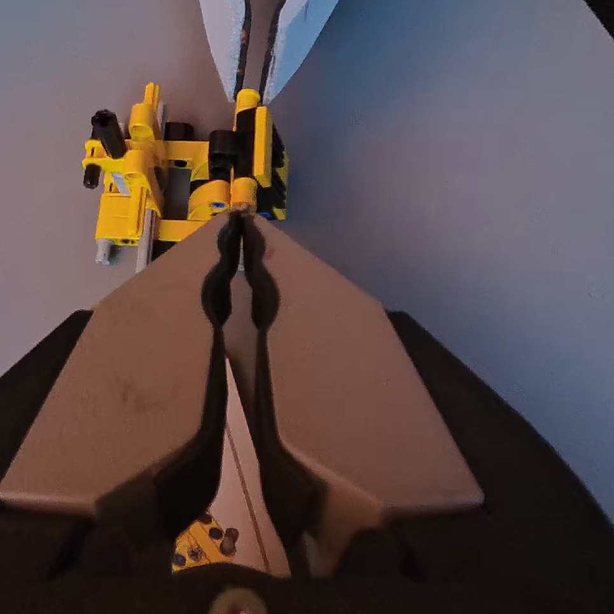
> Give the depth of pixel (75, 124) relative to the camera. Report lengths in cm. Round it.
19 cm
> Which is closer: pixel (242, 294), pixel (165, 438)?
Pixel (165, 438)
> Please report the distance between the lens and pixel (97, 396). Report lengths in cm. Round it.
8 cm
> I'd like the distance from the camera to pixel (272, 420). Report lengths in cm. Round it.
8 cm
